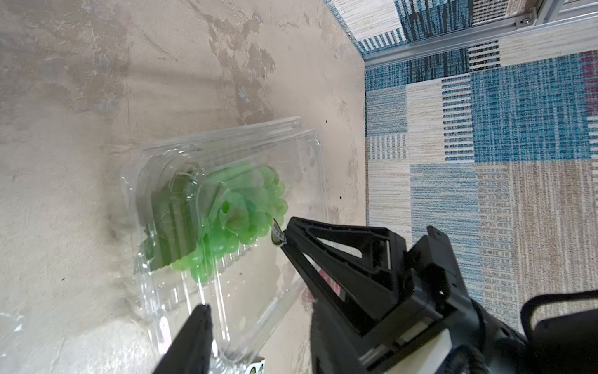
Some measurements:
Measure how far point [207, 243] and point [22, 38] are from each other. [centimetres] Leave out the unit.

16.3

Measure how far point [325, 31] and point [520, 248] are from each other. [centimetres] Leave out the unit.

62.4

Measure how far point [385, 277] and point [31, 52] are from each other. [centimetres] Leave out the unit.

25.5

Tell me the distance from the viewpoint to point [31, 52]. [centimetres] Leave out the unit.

13.4

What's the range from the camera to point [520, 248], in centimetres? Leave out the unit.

70.5

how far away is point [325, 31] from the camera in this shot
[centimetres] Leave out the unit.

52.8

